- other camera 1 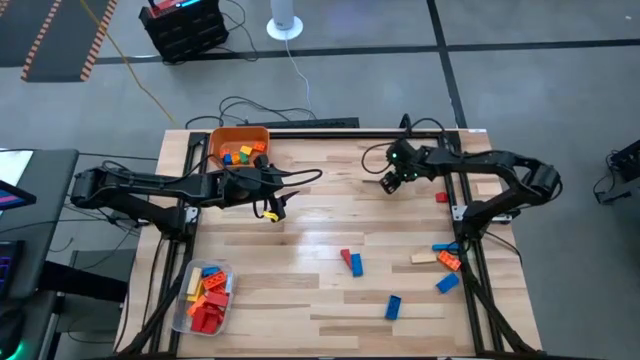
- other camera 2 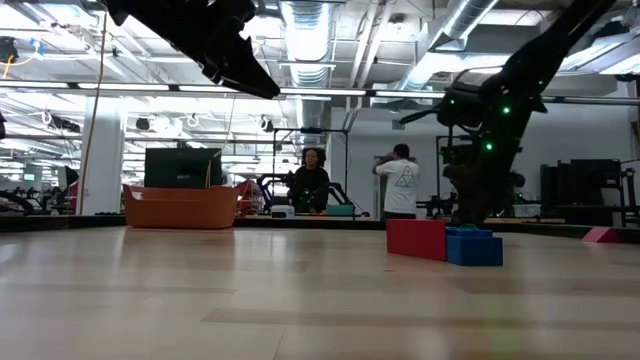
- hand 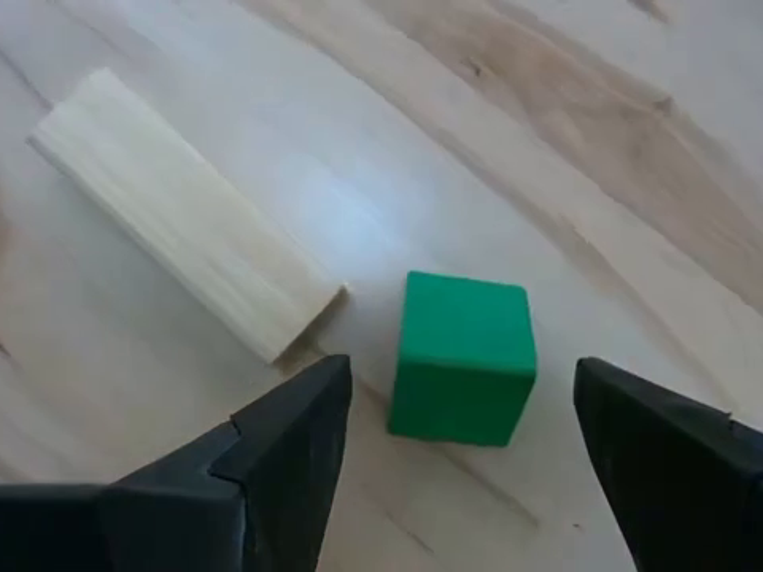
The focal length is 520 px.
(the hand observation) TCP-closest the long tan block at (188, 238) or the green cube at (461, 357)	green cube
